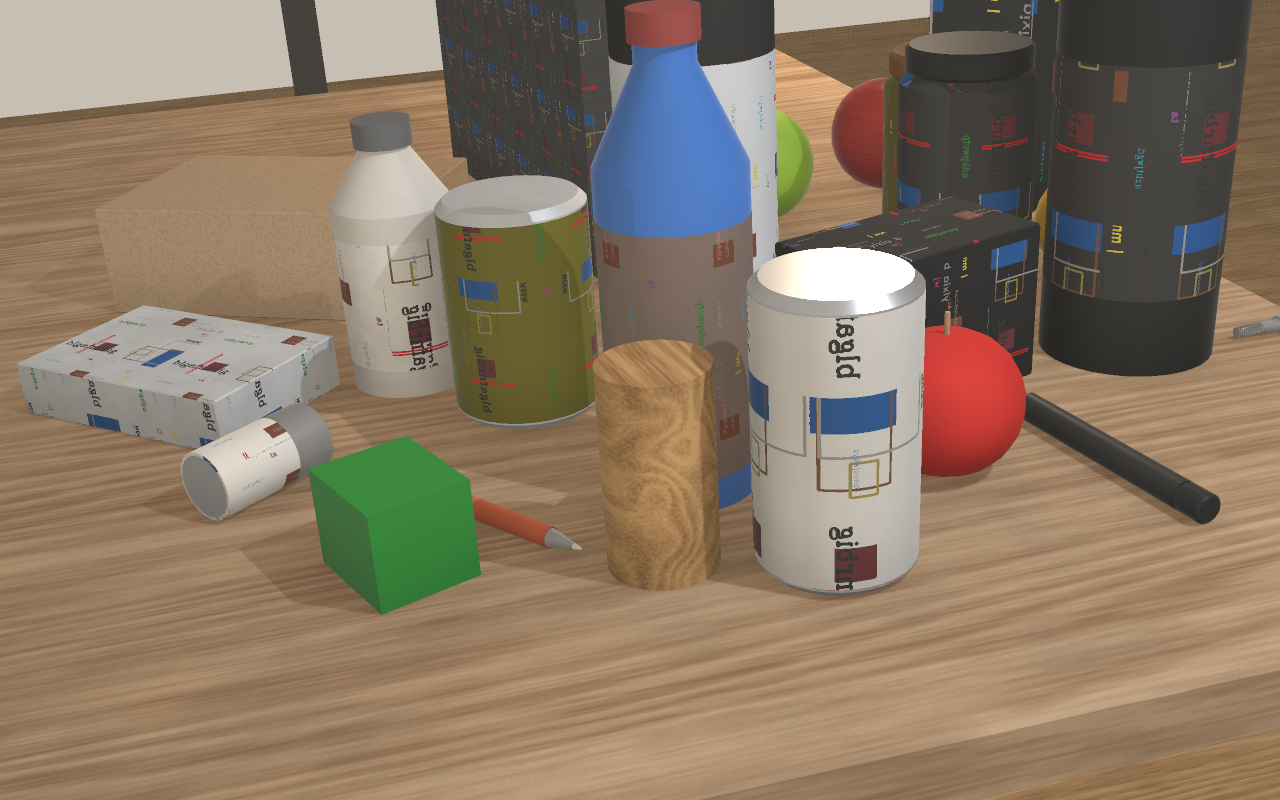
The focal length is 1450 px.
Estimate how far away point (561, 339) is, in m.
0.695
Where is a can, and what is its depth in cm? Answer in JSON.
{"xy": [519, 299], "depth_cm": 68.0}
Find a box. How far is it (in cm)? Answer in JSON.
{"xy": [178, 375], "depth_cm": 72.5}
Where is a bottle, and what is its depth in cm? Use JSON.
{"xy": [391, 262], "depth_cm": 72.4}
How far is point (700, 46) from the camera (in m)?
0.720
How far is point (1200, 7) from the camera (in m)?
0.652
